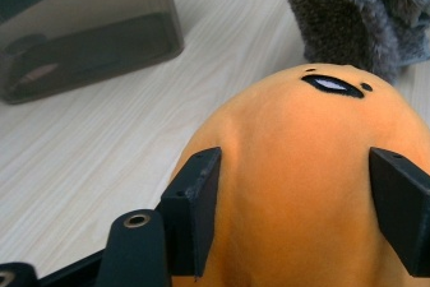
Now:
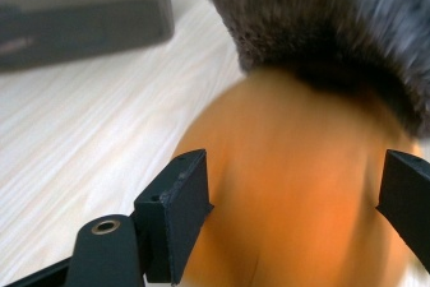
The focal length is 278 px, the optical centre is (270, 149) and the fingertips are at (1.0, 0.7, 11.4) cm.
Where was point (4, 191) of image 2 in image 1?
[25, 217]
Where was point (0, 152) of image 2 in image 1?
[22, 180]
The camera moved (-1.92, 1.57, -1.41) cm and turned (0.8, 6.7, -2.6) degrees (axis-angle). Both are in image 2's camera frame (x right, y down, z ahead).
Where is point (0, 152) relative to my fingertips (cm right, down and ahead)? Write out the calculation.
Same point in image 1: (22, 180)
Lens distortion: small
With the camera's turn undone = (22, 180) rotated by (-0.8, -6.7, 2.6) degrees = (-45, 175)
Shift in x = -45 − 0 = -45 px
Pixels from centre = -45 − 270 = -315 px
Depth = (focal length × move right − pixels from centre × move ahead) ÷ shift = (278 × (-1.92) − (-315) × (-1.41)) ÷ (-45) = (-533.76 − 444.15) ÷ (-45) = -977.91 ÷ (-45) = 21.7 cm
Right of the camera ≈ -21.3 cm
Down from the camera ≈ 0.2 cm
Offset = (right, down, depth) − fingertips = (-21.3, 0.2, 21.7) − (1.0, 0.7, 11.4) = (-22.3, -0.5, 10.3) cm
Between the fingers? no
